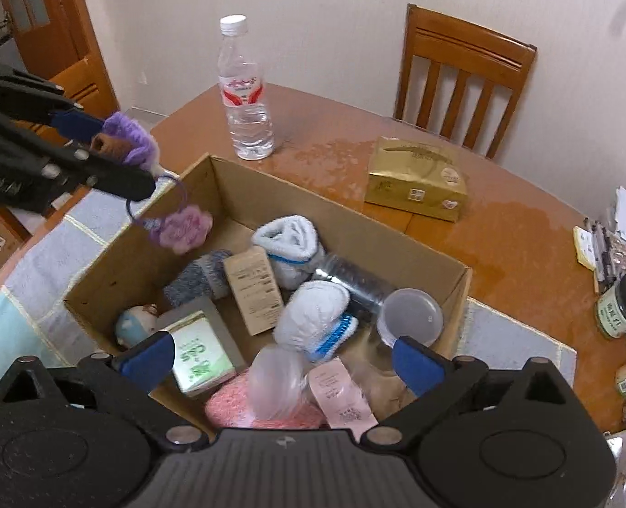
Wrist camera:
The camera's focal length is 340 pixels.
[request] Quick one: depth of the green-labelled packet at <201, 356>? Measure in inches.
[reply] About 10.1 inches
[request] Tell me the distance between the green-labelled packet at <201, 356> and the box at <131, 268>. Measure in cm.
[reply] About 11.8 centimetres
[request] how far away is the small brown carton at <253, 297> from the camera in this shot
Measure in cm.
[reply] About 31.2 centimetres
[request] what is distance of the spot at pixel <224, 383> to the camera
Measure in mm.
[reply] About 260 millimetres
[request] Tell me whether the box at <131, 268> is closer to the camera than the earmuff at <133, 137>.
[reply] No
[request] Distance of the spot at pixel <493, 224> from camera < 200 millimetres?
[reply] No
